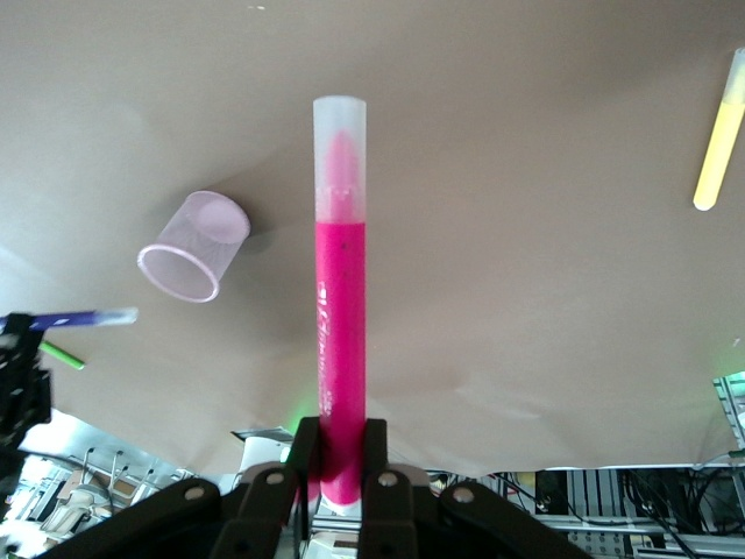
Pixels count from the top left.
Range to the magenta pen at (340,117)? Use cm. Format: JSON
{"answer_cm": 12.9}
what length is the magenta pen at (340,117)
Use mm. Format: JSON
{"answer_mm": 130}
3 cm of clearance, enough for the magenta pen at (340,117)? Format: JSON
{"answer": true}
